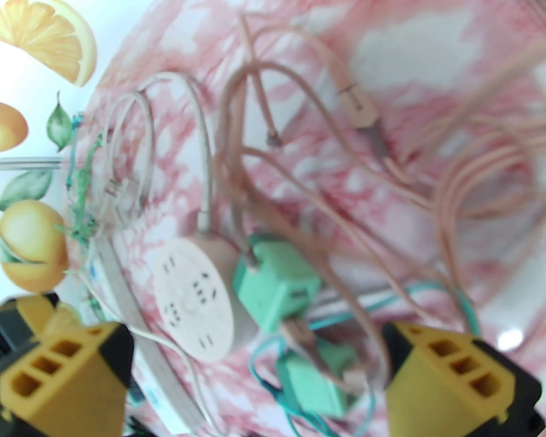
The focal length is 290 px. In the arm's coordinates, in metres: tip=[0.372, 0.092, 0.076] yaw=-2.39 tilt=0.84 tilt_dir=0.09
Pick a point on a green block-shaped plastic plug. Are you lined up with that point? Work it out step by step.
Green block-shaped plastic plug: at (274, 290)
Going straight down, the gripper lands at: (349, 294)
Gap right in the image ≈ -0.025 m
Gap up in the image ≈ 0.008 m
Image right, in the arm's axes = (cos(yaw), sin(yaw)) = (cos(-2.39), sin(-2.39)) = (-0.731, -0.683)
Image up, in the arm's axes = (-sin(yaw), cos(yaw)) = (0.683, -0.731)
Move = gap right · image right + gap up · image up = -0.025 · (-0.731, -0.683) + 0.008 · (0.683, -0.731) = (0.024, 0.011) m
Goal = tip + move = (0.372, 0.092) + (0.024, 0.011) = (0.396, 0.103) m
Distance to move = √(0.024² + 0.011²) = 0.026 m
Lined up (within 0.02 m)? 0.026 ≥ 0.02, so no
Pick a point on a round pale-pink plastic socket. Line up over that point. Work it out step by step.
Round pale-pink plastic socket: at (193, 299)
Going straight down, the gripper lands at: (349, 294)
Gap right in the image ≈ -0.105 m
Gap up in the image ≈ -0.017 m
Image right, in the arm's axes = (cos(yaw), sin(yaw)) = (cos(-2.39), sin(-2.39)) = (-0.731, -0.683)
Image up, in the arm's axes = (-sin(yaw), cos(yaw)) = (0.683, -0.731)
Move = gap right · image right + gap up · image up = -0.105 · (-0.731, -0.683) + (-0.017) · (0.683, -0.731) = (0.065, 0.084) m
Goal = tip + move = (0.372, 0.092) + (0.065, 0.084) = (0.437, 0.176) m
Distance to move = √(0.065² + 0.084²) = 0.106 m
Already lined up (within 0.02 m)? 0.106 ≥ 0.02, so no
